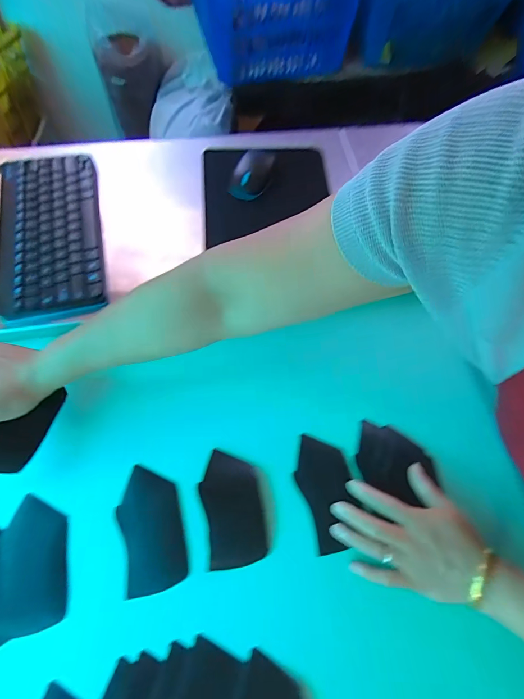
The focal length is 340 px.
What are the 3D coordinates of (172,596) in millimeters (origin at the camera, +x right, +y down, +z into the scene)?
(-96, 264, 364)

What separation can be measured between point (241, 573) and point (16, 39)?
174.4 cm

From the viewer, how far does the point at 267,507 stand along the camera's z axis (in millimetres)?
401

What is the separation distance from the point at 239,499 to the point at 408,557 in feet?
0.632

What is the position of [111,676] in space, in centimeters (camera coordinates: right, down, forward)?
(-14.8, 32.1, 33.4)

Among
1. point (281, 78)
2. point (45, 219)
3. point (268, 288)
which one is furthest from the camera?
point (281, 78)

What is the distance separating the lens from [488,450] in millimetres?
433

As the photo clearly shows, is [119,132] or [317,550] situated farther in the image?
[119,132]

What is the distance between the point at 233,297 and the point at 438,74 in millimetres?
1100

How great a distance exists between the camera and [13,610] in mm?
356

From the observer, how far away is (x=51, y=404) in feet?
1.283

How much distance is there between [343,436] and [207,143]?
0.537 m

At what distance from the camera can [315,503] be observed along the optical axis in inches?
15.95

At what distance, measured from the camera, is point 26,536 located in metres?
0.383

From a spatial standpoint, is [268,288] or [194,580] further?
[194,580]

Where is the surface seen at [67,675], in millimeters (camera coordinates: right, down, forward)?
(-193, 322, 337)

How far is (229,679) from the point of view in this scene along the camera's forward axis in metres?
0.337

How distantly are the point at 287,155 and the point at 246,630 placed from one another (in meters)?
0.685

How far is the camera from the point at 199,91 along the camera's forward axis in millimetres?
1196

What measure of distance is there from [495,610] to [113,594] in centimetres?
38.8

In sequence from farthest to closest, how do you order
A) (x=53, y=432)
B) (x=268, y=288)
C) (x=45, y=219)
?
(x=45, y=219)
(x=53, y=432)
(x=268, y=288)

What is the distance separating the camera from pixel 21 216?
0.487m

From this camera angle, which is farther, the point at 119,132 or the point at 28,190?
the point at 119,132
